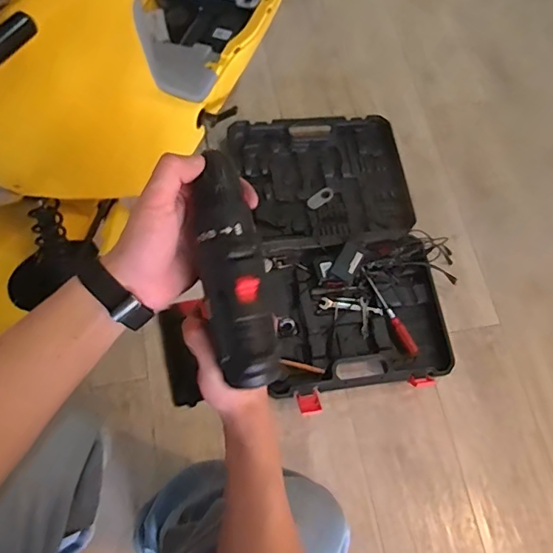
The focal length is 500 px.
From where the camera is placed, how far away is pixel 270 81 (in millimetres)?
1254

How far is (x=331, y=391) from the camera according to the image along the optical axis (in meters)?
1.03

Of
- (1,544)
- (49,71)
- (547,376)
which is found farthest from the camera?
(547,376)

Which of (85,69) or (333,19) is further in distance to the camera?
(333,19)

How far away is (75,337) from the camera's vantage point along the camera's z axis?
0.36 meters

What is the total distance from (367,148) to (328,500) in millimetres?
928

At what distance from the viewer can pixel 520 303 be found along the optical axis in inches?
45.70

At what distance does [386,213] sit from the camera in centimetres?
119.4

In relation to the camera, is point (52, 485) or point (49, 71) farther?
point (49, 71)

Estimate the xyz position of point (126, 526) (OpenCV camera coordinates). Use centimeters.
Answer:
(-27.7, 46.1, 91.4)

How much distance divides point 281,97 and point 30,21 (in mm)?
836

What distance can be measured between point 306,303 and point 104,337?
2.372 ft

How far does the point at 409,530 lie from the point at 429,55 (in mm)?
1221

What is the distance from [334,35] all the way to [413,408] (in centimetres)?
102.1

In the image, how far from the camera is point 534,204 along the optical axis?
1.23 meters

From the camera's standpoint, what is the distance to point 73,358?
1.205 ft

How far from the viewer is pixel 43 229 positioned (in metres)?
0.67

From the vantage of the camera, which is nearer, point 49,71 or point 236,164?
point 49,71

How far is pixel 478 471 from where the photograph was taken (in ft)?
3.39

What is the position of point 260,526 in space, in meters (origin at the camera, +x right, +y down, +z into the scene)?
(-0.013, 0.203, 0.400)

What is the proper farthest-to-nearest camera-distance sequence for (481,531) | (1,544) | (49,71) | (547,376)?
(547,376), (481,531), (49,71), (1,544)

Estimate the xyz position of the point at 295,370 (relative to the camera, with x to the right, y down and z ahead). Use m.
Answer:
(0.040, 0.195, 1.029)

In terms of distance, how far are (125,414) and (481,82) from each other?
1.20m
